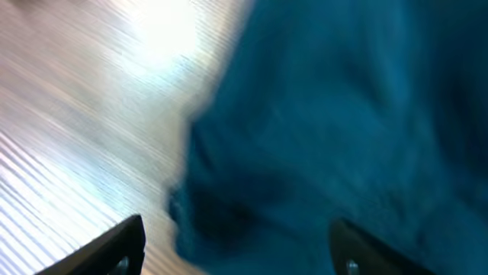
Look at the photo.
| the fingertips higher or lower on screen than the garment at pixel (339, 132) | lower |
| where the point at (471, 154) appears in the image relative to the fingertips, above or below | above |
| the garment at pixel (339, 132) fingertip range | 0.107 m |
